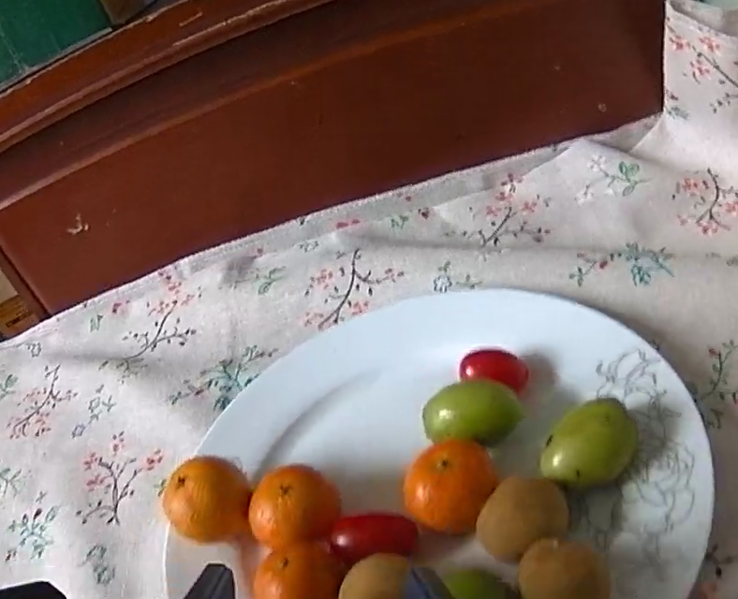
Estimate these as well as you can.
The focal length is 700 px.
Relative to the camera, the white plate at (370, 368) sits at a depth of 30 centimetres.
The distance of the kiwi at (374, 596) from the white plate at (370, 368) is about 12 centimetres.
The estimated depth of the kiwi at (374, 596) from the camera is 19 centimetres.
The distance from the camera to the surface at (80, 273) is 42 centimetres.
